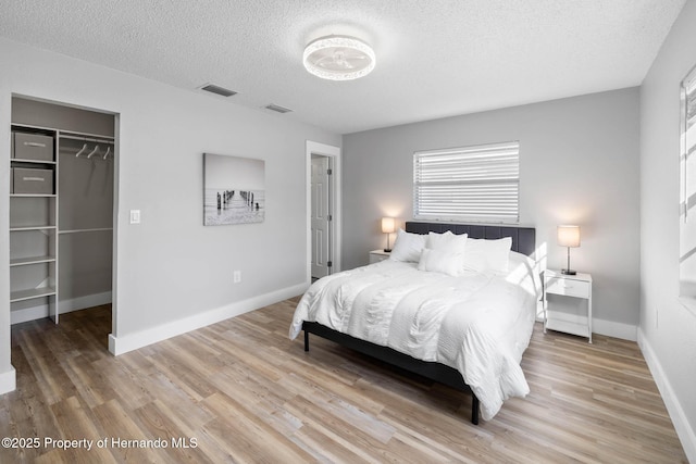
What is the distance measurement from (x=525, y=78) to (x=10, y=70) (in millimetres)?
4088

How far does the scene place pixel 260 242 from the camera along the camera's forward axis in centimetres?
425

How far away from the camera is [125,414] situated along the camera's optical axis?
211cm

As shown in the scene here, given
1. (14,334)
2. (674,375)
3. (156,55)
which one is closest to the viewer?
(674,375)

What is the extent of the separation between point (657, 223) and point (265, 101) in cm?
378

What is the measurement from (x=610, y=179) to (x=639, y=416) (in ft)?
7.41

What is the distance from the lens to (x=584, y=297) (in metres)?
3.20

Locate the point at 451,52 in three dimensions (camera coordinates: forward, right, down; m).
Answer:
(2.53, 0.79, -1.37)

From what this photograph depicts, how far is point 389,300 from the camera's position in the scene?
8.14ft

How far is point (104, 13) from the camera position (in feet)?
6.71

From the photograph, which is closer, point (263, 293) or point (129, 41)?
point (129, 41)

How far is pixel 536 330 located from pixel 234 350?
3.11 m

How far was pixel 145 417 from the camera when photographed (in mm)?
2080

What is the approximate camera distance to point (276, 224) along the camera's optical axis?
4457 mm

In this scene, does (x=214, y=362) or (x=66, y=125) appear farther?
(x=66, y=125)

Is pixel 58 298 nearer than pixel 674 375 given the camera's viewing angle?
No

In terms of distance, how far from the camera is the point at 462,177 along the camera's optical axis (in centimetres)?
430

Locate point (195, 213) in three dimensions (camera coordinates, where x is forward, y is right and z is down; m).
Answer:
(3.52, -1.63, -0.20)

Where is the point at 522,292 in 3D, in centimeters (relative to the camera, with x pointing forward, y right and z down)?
(291, 154, 54)

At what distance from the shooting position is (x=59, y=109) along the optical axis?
3725mm

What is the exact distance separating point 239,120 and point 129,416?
3086 mm

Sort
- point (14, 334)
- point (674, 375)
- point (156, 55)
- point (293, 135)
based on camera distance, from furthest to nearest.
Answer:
1. point (293, 135)
2. point (14, 334)
3. point (156, 55)
4. point (674, 375)

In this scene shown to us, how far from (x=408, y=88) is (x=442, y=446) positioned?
3.00 metres
